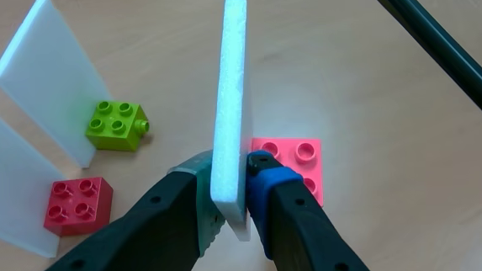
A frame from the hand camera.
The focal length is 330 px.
Prompt: I'm about to grab the green brick at pixel (119, 123). How wide is it (metres)?
Response: 0.042 m

Prompt: In this picture, how far from the camera is the pink plastic building brick at pixel (80, 203) (metres)?
Response: 0.207 m

Prompt: How far is the green brick at pixel (119, 123) from me, looking through this camera (metres)?
Response: 0.240 m

